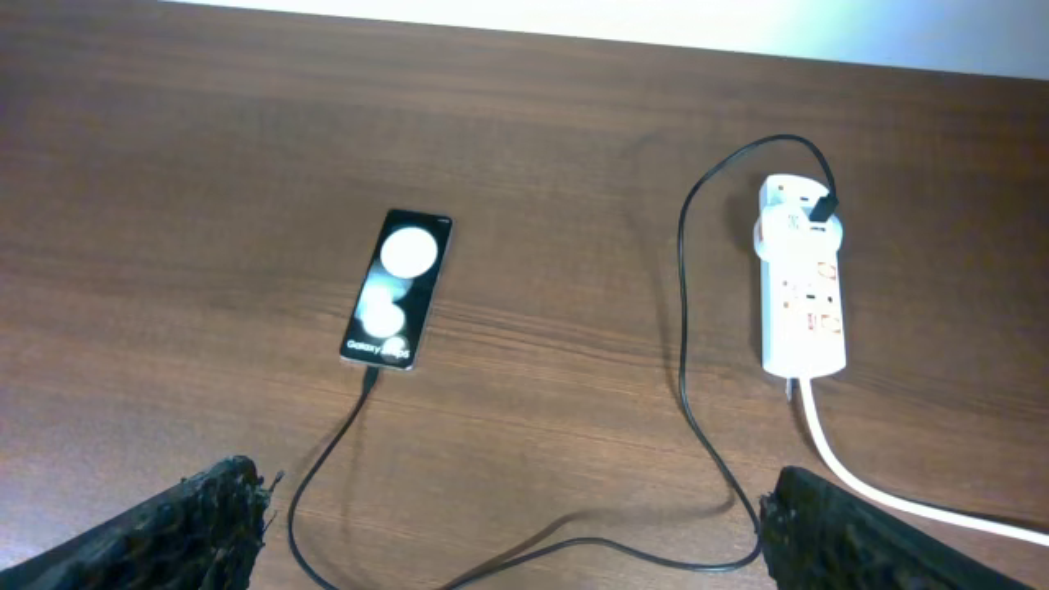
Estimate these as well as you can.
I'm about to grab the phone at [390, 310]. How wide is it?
6.9 cm
